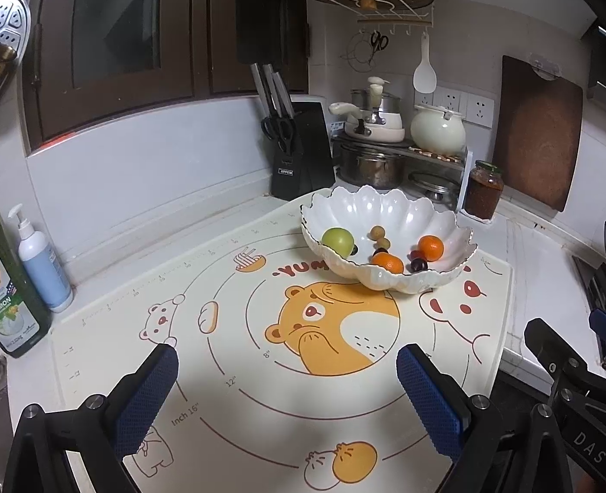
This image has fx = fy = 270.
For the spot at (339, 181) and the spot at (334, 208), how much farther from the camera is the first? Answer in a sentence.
My estimate is 288 mm.
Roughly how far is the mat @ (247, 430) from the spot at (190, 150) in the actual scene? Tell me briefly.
Around 498 mm, point to point.
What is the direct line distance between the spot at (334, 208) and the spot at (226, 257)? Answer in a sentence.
They're about 214 mm apart.
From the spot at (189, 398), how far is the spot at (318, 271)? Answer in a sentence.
It's about 254 mm.
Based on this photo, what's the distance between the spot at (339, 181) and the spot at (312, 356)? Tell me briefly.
Approximately 605 mm.
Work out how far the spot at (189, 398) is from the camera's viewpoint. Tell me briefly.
Estimated at 216 mm.
